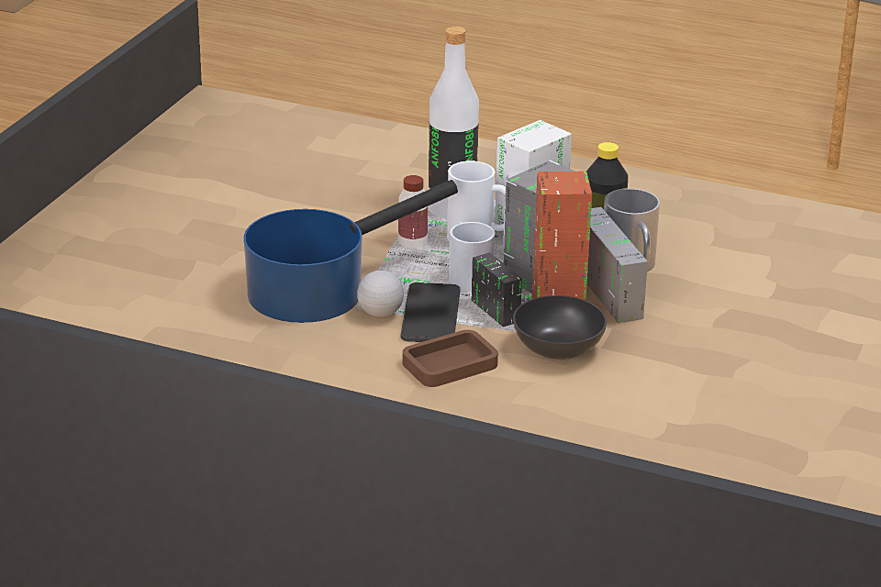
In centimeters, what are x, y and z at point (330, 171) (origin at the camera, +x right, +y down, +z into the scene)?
(-17.9, -19.8, 326.3)

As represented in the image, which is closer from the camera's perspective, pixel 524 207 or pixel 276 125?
pixel 524 207

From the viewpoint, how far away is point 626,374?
2.745m

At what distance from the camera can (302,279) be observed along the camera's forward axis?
2.813m

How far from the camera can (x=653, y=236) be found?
2.969m

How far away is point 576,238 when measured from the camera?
9.180ft

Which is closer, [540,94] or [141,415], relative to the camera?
[141,415]

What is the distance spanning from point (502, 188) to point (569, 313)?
0.271 meters

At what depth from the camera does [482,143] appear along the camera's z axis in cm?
336.2

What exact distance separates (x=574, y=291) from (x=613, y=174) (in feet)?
0.802

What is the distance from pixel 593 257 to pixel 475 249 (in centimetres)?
17.2

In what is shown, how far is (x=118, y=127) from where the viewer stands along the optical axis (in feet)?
10.862

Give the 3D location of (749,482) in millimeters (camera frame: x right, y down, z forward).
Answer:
(390, 239, 2529)

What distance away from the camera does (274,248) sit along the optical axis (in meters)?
2.959

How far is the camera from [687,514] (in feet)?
7.044

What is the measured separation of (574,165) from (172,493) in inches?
44.19

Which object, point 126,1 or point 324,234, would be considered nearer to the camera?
point 324,234
